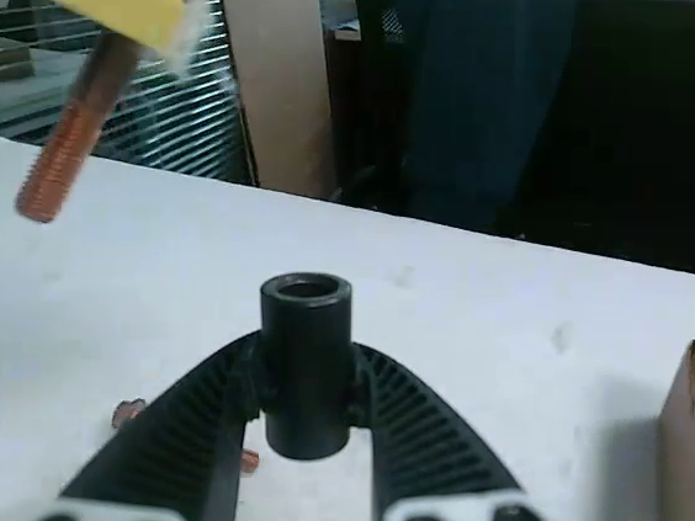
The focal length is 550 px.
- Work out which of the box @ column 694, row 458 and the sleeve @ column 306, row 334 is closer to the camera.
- The sleeve is closer to the camera.
